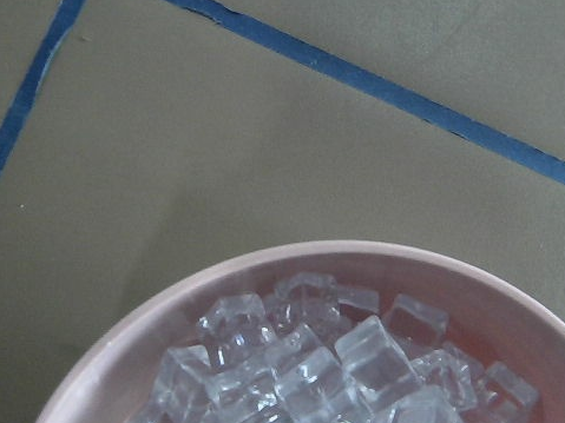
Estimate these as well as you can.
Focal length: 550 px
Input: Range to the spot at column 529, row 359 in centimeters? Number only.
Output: 19.0
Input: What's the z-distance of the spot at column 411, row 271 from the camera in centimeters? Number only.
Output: 17.6
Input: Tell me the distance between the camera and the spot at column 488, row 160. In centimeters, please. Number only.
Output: 25.9
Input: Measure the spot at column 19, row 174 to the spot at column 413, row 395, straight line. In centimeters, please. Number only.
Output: 20.1
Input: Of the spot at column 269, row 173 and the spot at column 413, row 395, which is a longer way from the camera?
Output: spot at column 269, row 173
